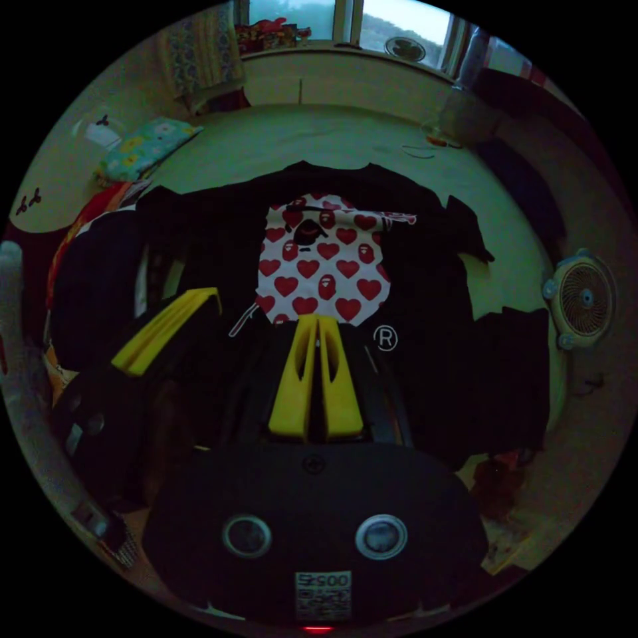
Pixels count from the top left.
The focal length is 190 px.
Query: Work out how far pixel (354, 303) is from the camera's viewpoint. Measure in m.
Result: 0.359 meters
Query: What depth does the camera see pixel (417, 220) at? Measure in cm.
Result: 35.6 centimeters
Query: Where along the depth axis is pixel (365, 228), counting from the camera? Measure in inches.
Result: 15.2 inches
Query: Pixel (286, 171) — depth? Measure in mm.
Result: 427 millimeters
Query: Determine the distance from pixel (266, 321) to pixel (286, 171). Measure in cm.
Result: 44.1 centimeters
